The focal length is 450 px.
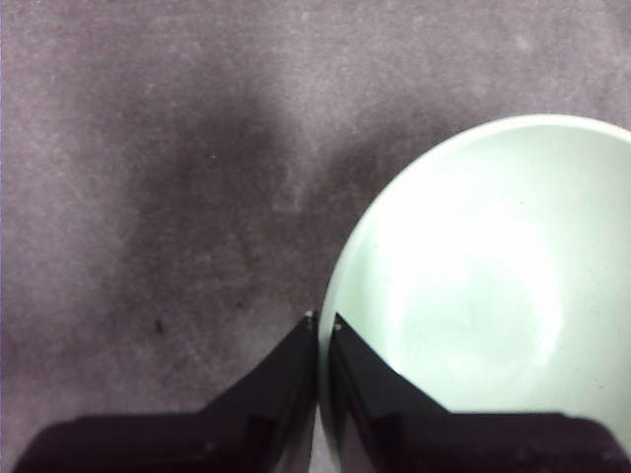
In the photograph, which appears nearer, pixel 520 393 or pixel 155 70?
pixel 520 393

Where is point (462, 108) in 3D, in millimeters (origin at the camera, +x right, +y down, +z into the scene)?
(66, -60, 211)

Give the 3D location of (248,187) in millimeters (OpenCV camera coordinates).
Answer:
(-30, -20, 180)

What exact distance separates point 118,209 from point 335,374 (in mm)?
110

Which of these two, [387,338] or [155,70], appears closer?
[387,338]

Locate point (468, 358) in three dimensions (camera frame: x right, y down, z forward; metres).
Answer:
(0.052, 0.043, 0.160)

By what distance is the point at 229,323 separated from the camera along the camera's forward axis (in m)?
0.168

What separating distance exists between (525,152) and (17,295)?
0.172m

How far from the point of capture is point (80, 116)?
170 millimetres

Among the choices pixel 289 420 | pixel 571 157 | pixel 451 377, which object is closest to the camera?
pixel 289 420

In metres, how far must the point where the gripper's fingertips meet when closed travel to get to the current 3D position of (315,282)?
0.047

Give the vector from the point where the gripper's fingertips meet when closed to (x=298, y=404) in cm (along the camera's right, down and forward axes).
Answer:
(-0.5, 0.7, -4.1)

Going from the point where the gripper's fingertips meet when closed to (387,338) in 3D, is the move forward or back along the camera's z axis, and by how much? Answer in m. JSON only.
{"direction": "forward", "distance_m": 0.020}

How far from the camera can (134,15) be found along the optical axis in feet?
0.600

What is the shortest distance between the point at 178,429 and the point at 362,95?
0.567 feet

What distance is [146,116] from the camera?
0.176 metres

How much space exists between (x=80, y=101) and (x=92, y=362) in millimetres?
97

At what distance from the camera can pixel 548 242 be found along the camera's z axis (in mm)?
158

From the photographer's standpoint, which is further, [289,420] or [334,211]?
[334,211]

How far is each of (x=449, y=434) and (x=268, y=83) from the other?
0.168 metres

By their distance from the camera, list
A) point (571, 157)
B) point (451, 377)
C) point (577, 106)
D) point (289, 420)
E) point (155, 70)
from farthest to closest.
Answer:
1. point (577, 106)
2. point (155, 70)
3. point (451, 377)
4. point (571, 157)
5. point (289, 420)

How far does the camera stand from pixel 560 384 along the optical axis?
158 mm

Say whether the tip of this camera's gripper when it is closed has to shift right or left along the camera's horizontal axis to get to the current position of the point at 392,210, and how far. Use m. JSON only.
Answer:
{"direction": "right", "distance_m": 0.022}

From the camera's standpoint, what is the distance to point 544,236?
0.515 feet

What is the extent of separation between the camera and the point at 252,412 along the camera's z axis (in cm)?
7.7

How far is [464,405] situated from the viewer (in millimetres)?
158

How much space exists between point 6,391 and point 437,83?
21.0 cm
